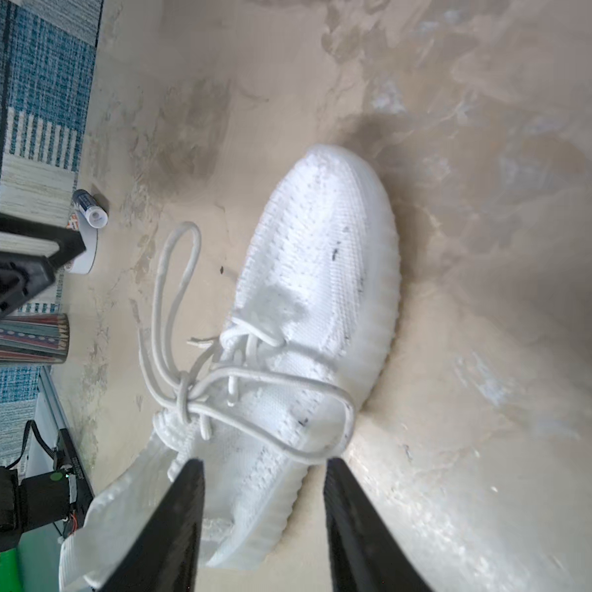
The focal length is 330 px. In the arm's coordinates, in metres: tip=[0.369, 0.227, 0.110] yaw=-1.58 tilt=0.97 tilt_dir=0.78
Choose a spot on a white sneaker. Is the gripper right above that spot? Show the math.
White sneaker: pixel (261, 418)
Going straight down, the gripper lands at: (401, 425)
Error right in the picture ≈ -0.058 m
Error up in the picture ≈ 0.001 m
Picture right, in the arm's axes = (cos(yaw), sin(yaw)) = (cos(-1.58), sin(-1.58)) = (-0.009, -1.000)
Picture up, in the arm's axes = (-sin(yaw), cos(yaw)) = (1.000, -0.009)
Move = error right × picture right + error up × picture up = -0.058 × (-0.009, -1.000) + 0.001 × (1.000, -0.009) = (0.002, 0.058) m
Goal = tip + move = (0.369, 0.227) + (0.002, 0.058) = (0.371, 0.285) m
Length of the move = √(0.002² + 0.058²) = 0.058 m
Lined up (within 0.02 m)? 0.058 ≥ 0.02, so no
